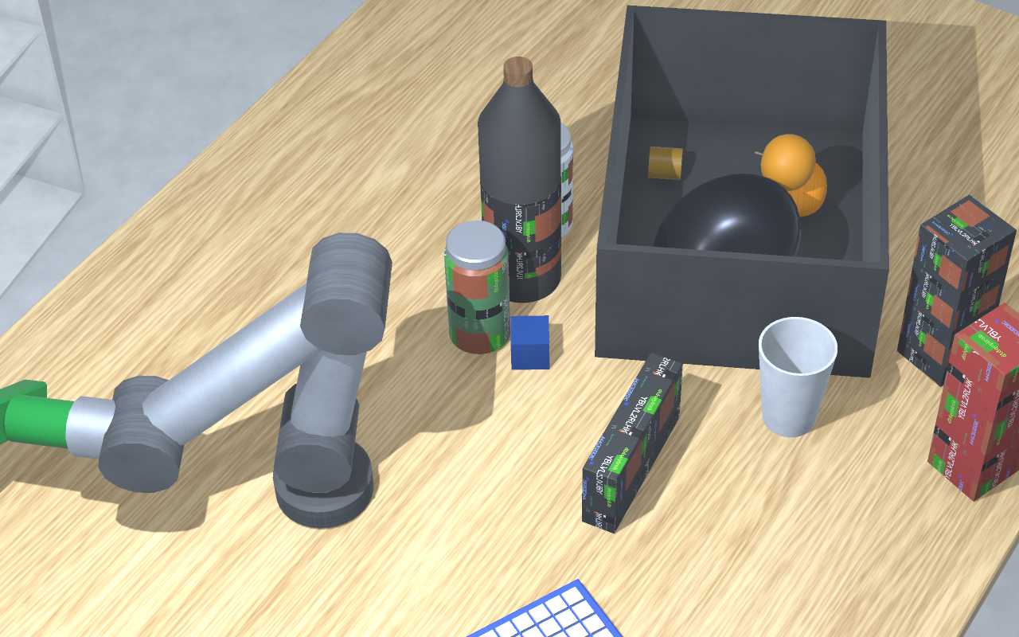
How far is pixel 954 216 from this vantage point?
2.058m

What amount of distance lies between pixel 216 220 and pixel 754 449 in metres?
0.700

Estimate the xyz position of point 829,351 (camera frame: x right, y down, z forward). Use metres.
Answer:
(0.331, 0.034, 2.069)

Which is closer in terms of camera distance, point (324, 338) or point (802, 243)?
point (324, 338)

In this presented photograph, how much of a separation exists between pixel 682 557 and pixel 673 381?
0.182 m

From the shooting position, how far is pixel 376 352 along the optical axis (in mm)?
2212

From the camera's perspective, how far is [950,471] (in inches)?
81.31

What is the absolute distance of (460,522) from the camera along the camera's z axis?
6.733 feet

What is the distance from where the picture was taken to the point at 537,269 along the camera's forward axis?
7.289 ft

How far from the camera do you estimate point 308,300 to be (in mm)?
1823

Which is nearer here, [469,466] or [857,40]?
[469,466]

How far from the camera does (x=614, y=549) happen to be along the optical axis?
2.025 m

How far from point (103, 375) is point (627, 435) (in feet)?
1.957

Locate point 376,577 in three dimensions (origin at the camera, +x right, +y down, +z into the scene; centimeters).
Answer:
(-13.3, 26.0, 200.8)

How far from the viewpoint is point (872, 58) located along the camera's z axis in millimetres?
2345

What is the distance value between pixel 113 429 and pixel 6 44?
1.238 metres

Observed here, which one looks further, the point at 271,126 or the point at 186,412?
the point at 271,126
